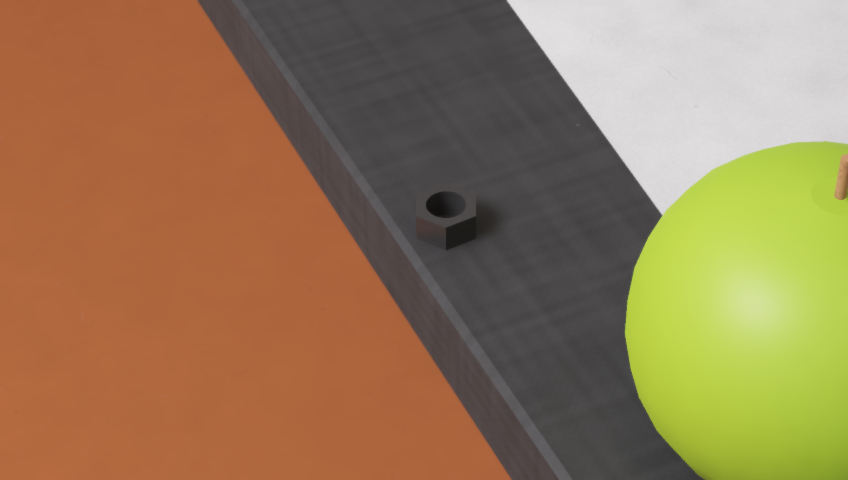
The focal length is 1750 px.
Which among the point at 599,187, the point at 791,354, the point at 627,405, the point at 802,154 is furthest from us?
the point at 599,187

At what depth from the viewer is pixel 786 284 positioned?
0.352 meters

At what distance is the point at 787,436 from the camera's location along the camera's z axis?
1.165 feet

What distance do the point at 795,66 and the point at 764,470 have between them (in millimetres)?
193

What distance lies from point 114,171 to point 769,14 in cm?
136.7

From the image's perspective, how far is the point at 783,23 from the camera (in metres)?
0.540

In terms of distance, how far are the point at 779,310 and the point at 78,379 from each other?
4.371 ft

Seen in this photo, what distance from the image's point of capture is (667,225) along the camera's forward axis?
0.381m

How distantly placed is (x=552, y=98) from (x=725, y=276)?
16.6 cm

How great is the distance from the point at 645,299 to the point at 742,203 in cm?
3.0

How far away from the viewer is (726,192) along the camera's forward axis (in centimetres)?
37.3

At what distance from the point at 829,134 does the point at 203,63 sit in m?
1.531

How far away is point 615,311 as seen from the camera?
1.475 feet

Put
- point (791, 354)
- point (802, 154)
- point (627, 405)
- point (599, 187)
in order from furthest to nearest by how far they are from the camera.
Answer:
point (599, 187) → point (627, 405) → point (802, 154) → point (791, 354)

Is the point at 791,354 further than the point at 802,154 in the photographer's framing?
No

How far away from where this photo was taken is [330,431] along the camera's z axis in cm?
156.6

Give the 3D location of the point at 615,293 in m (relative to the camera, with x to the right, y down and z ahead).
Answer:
(0.050, 0.014, 0.454)

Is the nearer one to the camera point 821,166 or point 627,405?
point 821,166

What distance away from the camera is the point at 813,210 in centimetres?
36.0

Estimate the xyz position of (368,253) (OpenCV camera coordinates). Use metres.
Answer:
(-0.016, 0.004, 0.503)

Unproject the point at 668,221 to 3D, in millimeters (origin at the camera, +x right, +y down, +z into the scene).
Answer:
(53, -4, 382)

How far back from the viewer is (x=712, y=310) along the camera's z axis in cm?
35.9
